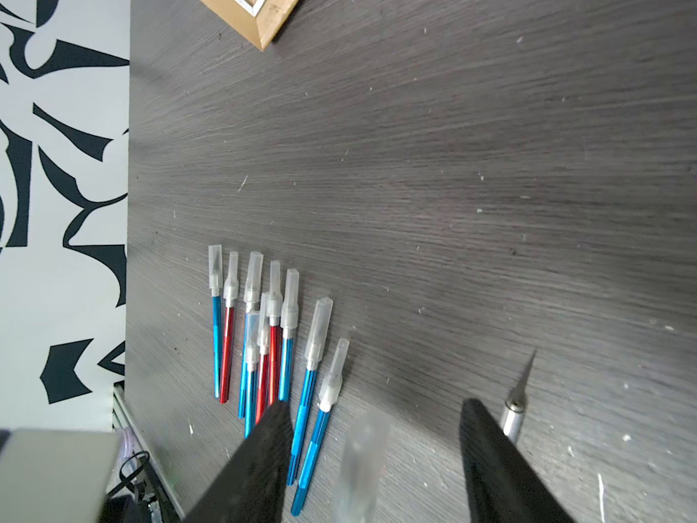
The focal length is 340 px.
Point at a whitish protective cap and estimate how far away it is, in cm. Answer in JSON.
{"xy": [332, 381], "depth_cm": 22.5}
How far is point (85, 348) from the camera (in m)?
0.60
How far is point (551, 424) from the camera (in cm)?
14.2
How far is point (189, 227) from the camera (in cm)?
41.2
